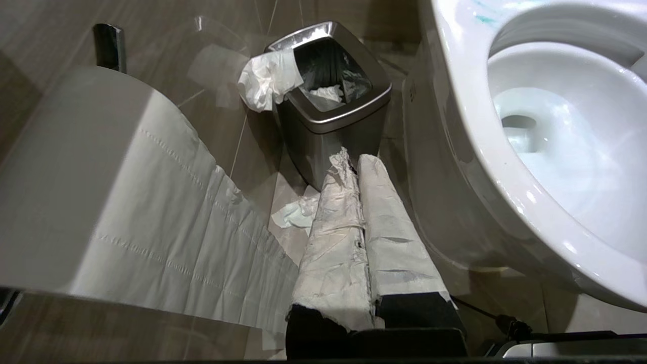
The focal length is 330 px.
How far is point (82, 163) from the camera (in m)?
0.138
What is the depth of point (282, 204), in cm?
79.8
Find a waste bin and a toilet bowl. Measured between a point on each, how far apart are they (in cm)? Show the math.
Waste bin: at (322, 128), depth ≈ 54.8 cm
Toilet bowl: at (524, 91), depth ≈ 56.8 cm
Difference in the image plane ≈ 35.8 cm
Depth difference = 56.8 - 54.8 = 2.0 cm
Distance = sqrt(difference in the image plane^2 + depth difference^2) = sqrt(35.8^2 + 2.0^2) = 35.9 cm
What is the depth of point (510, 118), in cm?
58.8
